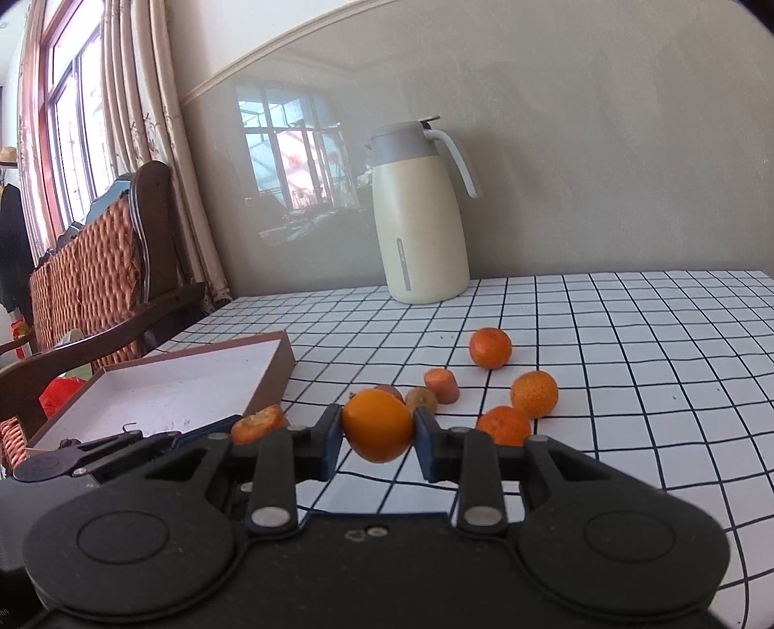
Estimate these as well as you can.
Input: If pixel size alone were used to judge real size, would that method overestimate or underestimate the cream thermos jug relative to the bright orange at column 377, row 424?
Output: underestimate
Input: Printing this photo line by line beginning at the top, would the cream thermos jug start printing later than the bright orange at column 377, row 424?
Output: no
